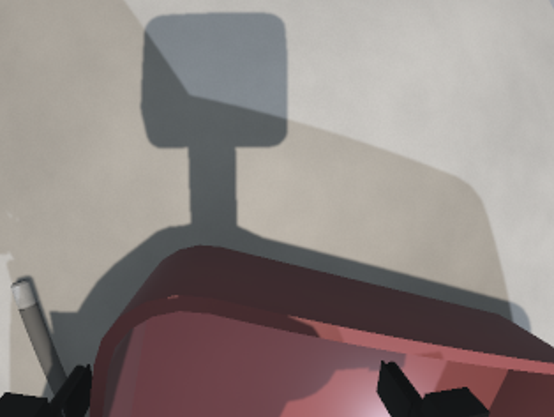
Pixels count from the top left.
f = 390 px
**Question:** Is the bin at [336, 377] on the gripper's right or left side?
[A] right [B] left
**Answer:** A

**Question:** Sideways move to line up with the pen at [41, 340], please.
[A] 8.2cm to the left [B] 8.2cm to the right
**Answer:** A

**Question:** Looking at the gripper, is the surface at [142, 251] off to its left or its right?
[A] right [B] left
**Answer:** B

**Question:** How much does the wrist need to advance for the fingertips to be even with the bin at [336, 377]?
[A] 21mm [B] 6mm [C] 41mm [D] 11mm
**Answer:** A

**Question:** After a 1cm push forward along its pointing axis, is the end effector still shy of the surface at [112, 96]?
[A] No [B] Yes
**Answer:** B

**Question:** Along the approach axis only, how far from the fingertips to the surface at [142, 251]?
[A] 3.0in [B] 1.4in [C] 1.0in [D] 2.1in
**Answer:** C

